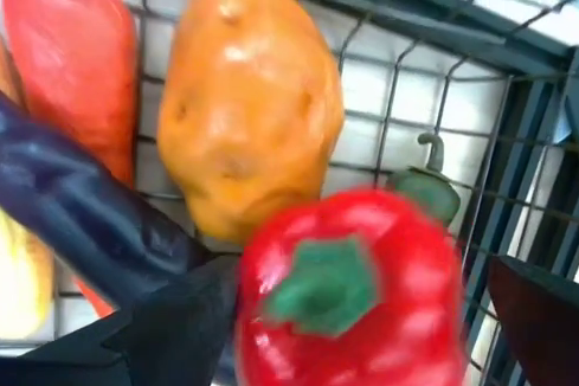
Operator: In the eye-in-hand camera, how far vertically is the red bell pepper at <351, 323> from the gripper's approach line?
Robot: 1.0cm down
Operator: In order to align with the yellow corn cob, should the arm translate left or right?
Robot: Left
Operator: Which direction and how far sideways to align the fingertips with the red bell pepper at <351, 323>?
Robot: 0.7cm left
